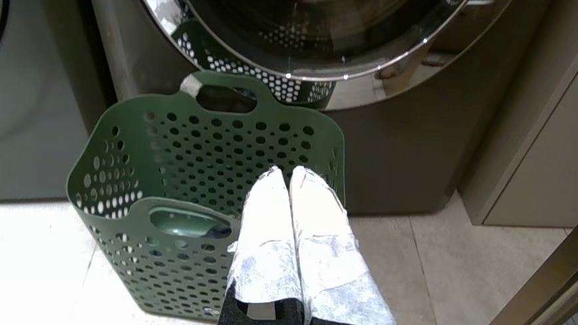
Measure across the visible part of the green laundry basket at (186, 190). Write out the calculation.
True size ~ 35.2 cm
Endpoints: (111, 261), (279, 103)
Apparent size = sqrt((279 - 111)**2 + (261 - 103)**2) = 231 px
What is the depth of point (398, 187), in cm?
85.6
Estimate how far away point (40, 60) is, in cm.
70.4
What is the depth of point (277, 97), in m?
0.683
